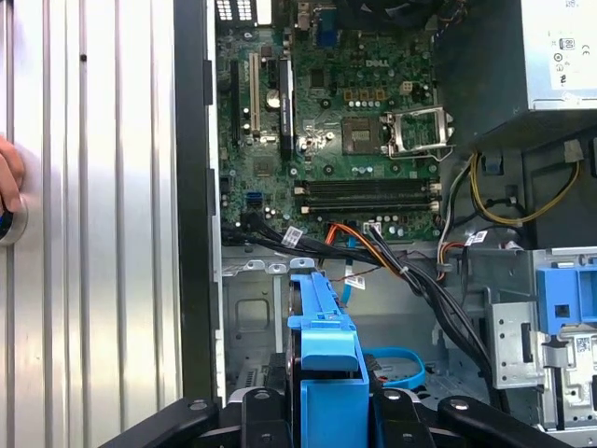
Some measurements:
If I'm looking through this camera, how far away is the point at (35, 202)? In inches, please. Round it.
16 in

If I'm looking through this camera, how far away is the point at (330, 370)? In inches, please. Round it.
5 in

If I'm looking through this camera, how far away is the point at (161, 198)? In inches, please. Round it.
16 in

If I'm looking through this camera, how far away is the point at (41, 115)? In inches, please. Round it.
16 in

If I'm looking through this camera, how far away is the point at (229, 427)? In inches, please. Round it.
4 in

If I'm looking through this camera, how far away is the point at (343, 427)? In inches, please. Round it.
5 in

